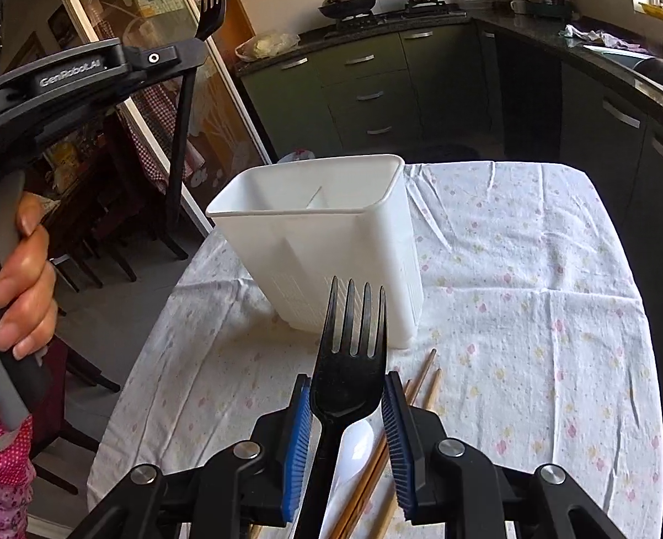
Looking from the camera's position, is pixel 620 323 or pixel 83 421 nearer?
pixel 620 323

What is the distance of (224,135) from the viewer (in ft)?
4.921

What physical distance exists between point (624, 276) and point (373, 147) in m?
1.804

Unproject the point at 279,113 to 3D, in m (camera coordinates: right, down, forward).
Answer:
(-0.293, -0.887, 1.771)

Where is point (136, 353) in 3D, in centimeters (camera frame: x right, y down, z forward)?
(-99.9, 40.4, 149.1)

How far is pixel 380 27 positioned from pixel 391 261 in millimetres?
1688

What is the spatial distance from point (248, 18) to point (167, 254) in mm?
1657

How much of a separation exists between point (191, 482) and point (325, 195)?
0.216 meters

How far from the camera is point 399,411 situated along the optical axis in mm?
93

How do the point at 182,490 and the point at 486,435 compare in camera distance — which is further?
the point at 486,435

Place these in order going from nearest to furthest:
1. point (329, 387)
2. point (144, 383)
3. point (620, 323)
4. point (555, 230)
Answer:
point (329, 387) → point (620, 323) → point (555, 230) → point (144, 383)

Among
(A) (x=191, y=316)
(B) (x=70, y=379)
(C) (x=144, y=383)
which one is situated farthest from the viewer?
(B) (x=70, y=379)

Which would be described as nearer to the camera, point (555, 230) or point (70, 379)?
point (555, 230)

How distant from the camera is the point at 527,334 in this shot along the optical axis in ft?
0.847

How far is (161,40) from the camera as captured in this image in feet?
3.464

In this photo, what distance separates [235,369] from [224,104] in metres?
1.576

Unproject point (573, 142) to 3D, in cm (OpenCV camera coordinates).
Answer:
(68.7, -38.9, 75.1)

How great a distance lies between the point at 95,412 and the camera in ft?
4.348

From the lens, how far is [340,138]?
74.04 inches

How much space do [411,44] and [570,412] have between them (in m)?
1.748

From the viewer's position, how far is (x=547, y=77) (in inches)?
30.39

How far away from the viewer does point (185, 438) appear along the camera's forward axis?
0.293 metres

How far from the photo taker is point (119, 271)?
2.154m
